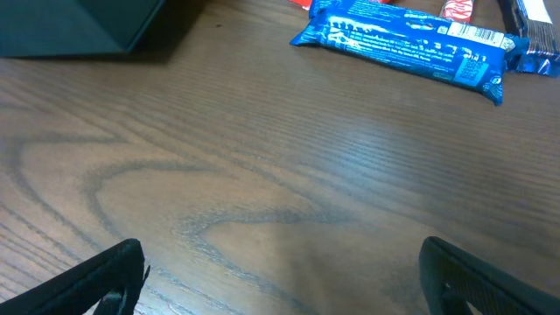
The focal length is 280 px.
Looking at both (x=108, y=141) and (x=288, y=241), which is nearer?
(x=288, y=241)

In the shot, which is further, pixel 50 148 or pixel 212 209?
pixel 50 148

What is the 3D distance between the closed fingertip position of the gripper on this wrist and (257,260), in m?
0.094

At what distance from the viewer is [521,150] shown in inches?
7.97

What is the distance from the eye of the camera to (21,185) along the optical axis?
0.228 m

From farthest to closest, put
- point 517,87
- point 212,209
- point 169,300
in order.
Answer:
point 517,87
point 212,209
point 169,300

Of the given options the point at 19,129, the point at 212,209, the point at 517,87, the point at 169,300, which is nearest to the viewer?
the point at 169,300

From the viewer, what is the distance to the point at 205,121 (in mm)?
243

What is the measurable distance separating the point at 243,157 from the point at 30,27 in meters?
0.237

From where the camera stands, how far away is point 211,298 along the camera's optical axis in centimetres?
17.3

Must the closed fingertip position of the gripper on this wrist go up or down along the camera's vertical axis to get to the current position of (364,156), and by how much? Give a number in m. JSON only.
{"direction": "up", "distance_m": 0.035}

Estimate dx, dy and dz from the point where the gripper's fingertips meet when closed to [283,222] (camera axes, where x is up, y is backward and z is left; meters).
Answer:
(-0.010, -0.098, -0.005)

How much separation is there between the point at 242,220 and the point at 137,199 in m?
0.083

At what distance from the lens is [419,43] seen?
21.8 cm

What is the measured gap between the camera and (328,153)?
21.6cm

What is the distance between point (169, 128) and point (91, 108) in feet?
0.285

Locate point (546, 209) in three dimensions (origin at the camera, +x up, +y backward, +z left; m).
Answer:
(-0.034, -0.181, -0.173)

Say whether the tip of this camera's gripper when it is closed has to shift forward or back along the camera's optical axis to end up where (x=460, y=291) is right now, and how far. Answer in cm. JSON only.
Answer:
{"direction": "back", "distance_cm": 2.0}

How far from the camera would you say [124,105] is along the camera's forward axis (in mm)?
262

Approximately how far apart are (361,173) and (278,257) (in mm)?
83

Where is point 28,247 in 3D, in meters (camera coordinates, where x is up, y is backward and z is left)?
(-0.065, -0.202, 0.178)

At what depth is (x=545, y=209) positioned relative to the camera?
18.1 centimetres

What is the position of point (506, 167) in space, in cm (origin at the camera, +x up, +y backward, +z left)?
(-0.8, -19.7, -16.1)

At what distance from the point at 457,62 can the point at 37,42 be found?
1.246ft

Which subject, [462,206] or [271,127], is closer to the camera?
[462,206]

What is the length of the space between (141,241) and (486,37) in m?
0.288

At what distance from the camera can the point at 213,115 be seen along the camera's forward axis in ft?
0.807
